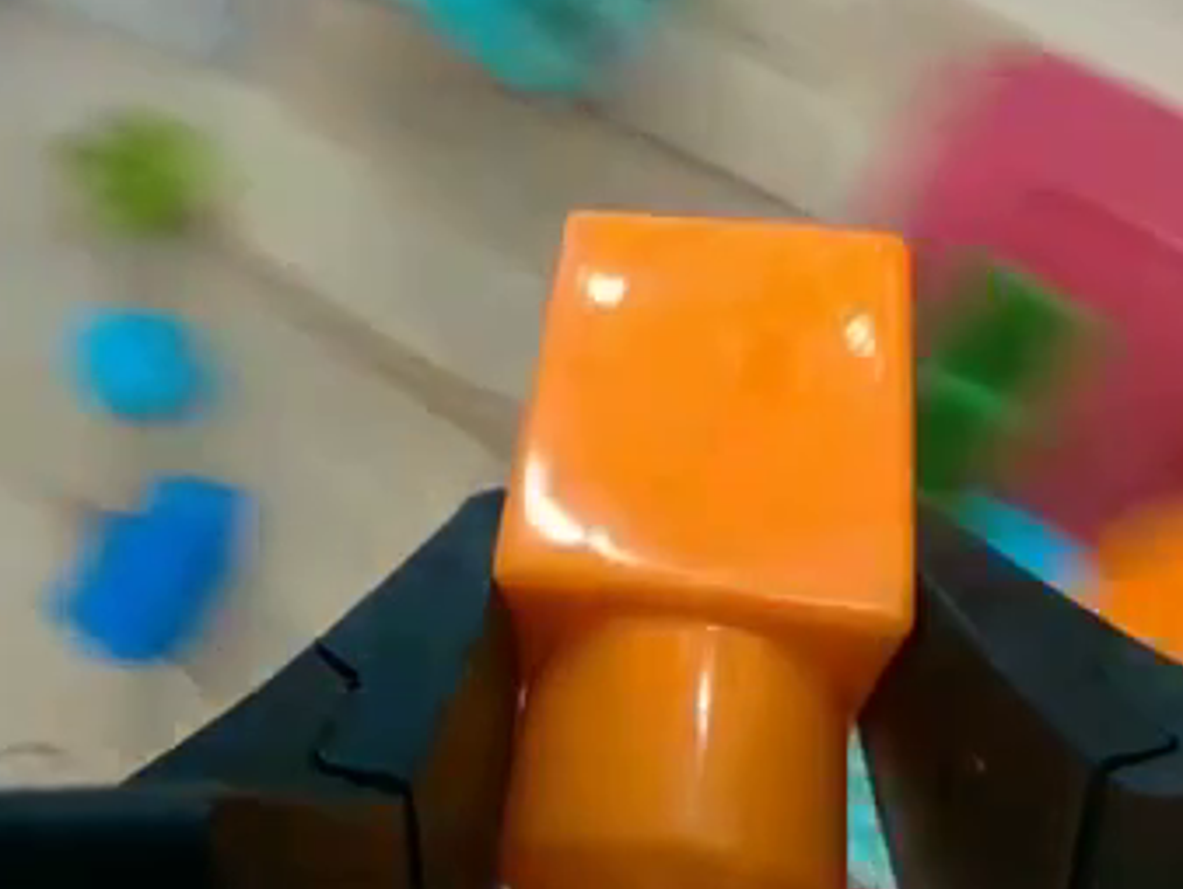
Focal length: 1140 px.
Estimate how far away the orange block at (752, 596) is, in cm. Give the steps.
Actual size ≈ 3.0 cm
Opposite edges: (497, 582), (913, 605)
Size in pixels = sqrt((913 - 497)^2 + (605 - 582)^2) = 417 px
Distance = focal length * actual size / size in pixels = 1140 * 3.0 / 417 = 8.2 cm
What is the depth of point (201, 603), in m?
0.372
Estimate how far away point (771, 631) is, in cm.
8.3
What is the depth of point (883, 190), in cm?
32.5
